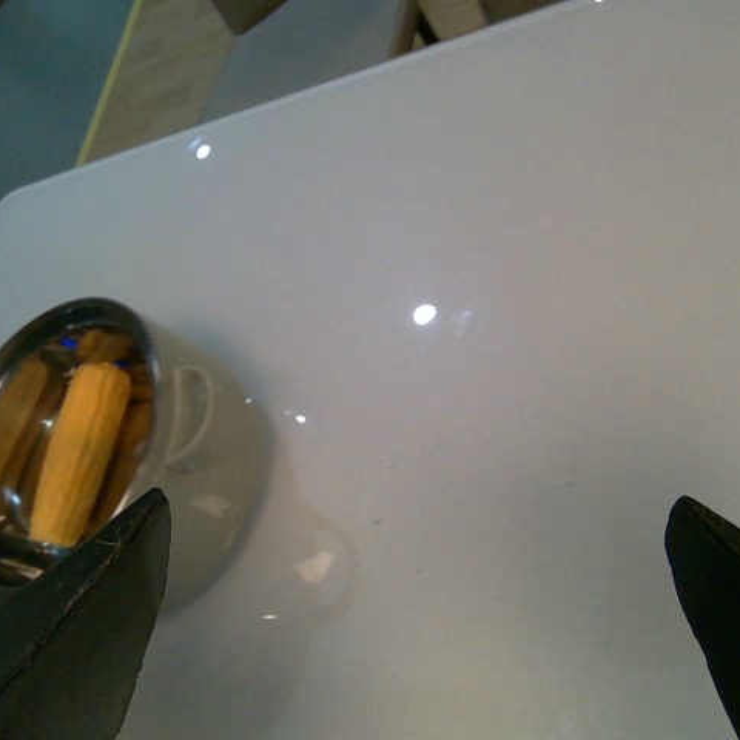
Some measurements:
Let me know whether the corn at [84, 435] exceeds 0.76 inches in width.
yes
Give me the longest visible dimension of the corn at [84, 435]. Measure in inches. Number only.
5.8
